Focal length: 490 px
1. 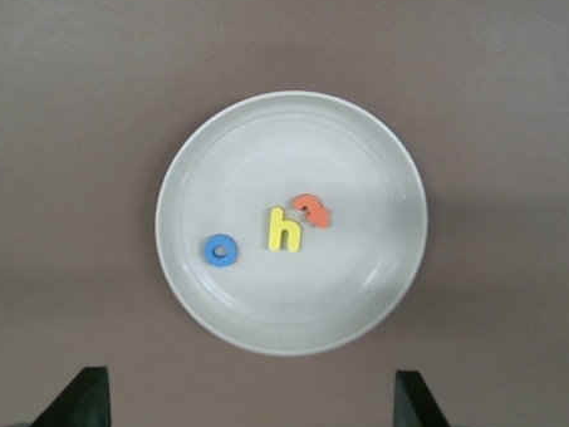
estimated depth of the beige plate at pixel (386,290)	14.9 in
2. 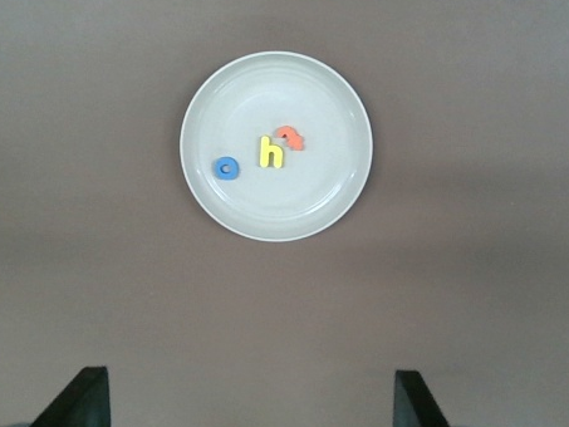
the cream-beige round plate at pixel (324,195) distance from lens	21.0 in
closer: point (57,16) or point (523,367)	Point (57,16)
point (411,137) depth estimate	20.5 in
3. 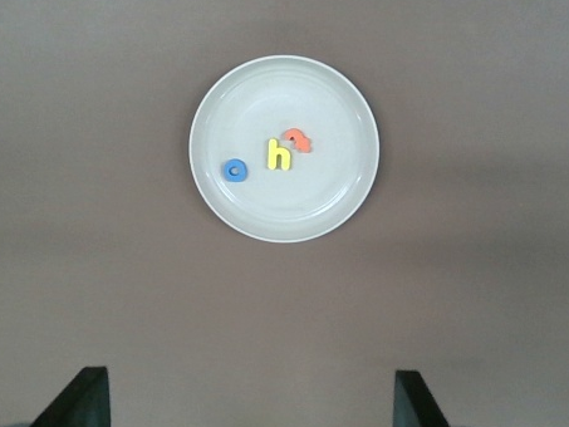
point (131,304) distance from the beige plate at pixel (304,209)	9.7 in
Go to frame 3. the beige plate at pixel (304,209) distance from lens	21.5 in
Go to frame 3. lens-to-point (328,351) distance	24.0 in
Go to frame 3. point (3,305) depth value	23.9 in
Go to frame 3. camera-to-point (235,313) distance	23.5 in
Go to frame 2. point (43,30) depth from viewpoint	19.3 in
